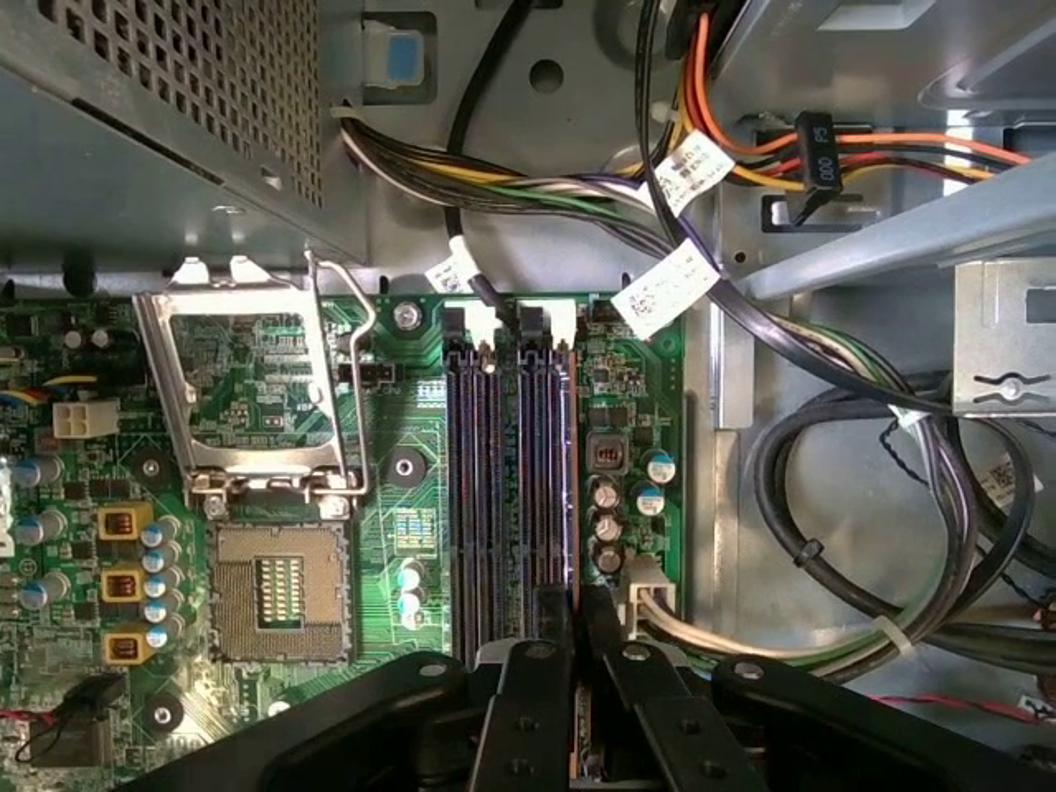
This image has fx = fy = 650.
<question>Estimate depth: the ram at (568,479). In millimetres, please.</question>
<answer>180 millimetres</answer>
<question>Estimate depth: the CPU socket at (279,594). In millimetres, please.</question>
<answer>191 millimetres</answer>
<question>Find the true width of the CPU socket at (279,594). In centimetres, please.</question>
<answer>4.1 centimetres</answer>
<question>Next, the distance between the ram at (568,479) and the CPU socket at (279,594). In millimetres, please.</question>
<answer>92 millimetres</answer>
